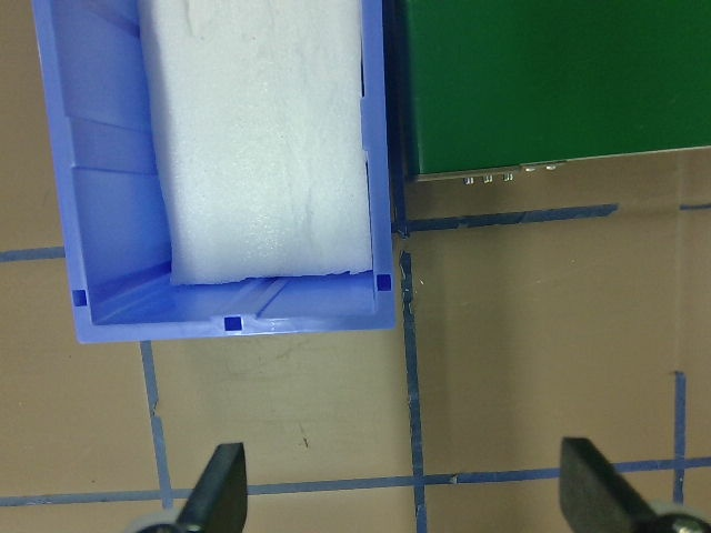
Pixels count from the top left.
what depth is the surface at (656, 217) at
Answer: Roughly 442 mm
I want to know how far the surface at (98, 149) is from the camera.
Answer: Roughly 344 mm
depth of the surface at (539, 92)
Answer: Roughly 357 mm
